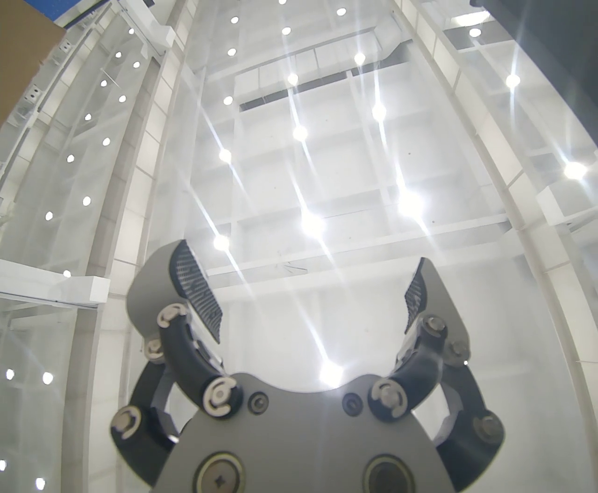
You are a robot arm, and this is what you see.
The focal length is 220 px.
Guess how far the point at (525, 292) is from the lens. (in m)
I'd estimate 3.9 m.
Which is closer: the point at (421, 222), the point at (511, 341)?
It looks like the point at (511, 341) is nearer.
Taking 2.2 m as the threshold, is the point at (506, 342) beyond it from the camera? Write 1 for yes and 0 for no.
1
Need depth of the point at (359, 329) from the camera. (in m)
Close to 4.4 m.
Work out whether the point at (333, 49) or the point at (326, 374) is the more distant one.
The point at (333, 49) is the farther one.
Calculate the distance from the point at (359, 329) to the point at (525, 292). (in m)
~3.2 m
